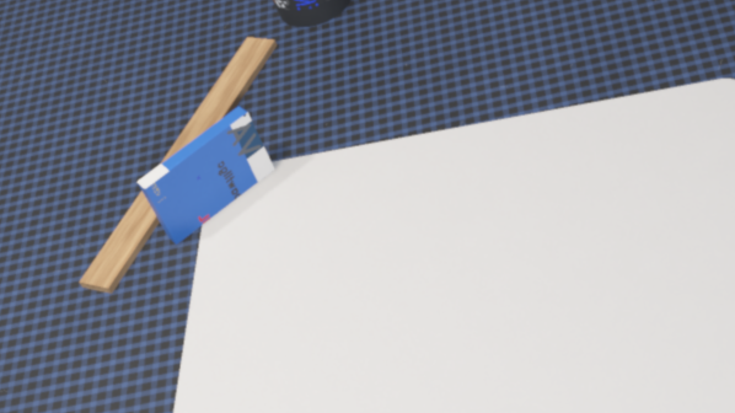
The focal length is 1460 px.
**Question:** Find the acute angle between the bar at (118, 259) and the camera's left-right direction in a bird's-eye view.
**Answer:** approx. 64 degrees

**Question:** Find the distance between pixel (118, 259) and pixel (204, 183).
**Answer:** approx. 6.8 cm

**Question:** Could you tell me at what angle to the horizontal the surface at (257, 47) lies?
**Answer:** approx. 0 degrees

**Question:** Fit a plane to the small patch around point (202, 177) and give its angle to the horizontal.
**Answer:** approx. 90 degrees

